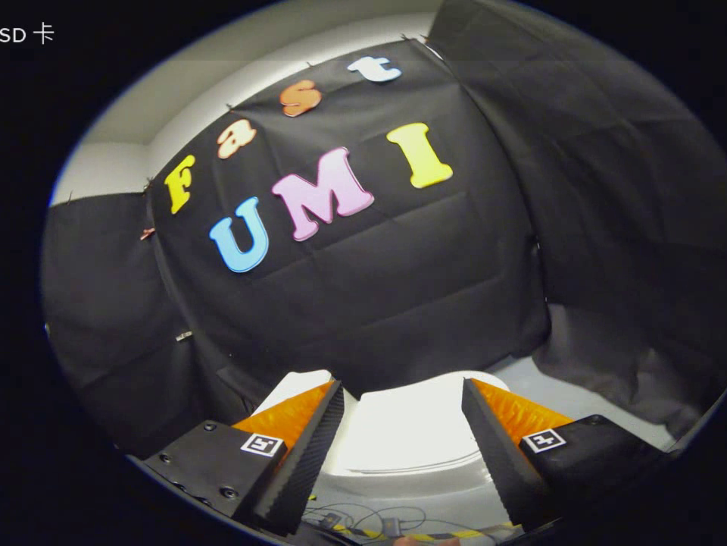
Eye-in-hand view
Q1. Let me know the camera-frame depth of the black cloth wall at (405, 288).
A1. about 0.986 m

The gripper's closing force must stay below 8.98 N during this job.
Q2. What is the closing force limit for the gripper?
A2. 8.98 N

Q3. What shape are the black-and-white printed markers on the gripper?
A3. Square

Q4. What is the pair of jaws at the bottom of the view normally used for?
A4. Gripping and picking up objects

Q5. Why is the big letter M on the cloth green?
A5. The letter M isn't green; it is pinkish purple.

